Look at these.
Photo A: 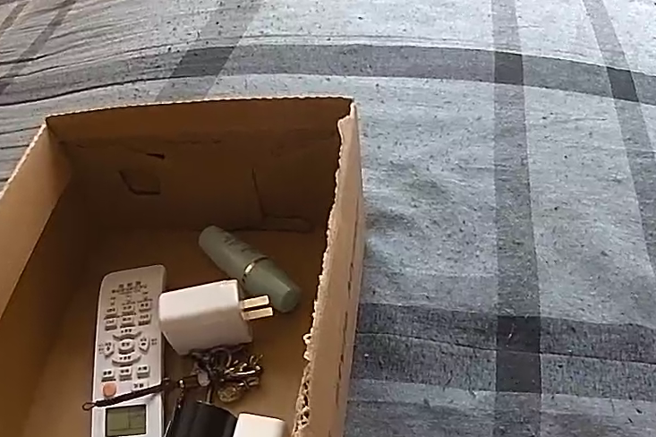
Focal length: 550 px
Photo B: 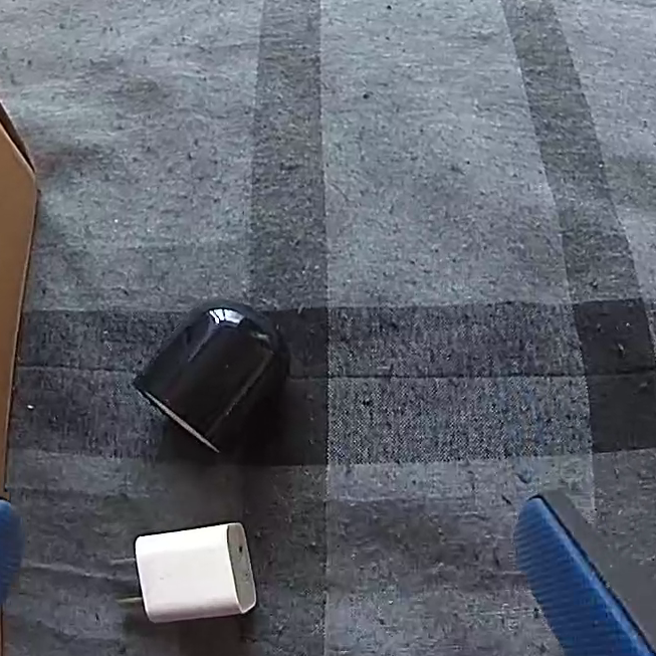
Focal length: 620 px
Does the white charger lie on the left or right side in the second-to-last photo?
left
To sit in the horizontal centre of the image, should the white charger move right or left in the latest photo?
right
